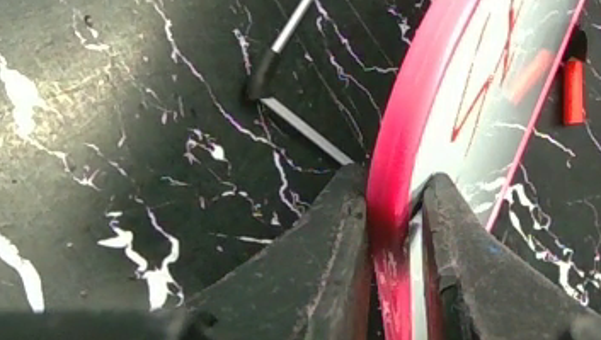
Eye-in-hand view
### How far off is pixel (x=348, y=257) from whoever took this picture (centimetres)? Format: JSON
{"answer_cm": 10.0}

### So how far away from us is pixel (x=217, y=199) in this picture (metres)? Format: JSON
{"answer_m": 0.343}

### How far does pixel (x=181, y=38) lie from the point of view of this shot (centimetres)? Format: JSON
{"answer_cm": 34.3}

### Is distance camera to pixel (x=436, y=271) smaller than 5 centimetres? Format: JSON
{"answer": false}

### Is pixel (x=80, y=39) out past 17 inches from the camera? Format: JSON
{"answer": false}

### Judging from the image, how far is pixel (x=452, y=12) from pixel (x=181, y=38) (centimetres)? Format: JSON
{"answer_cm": 24.6}

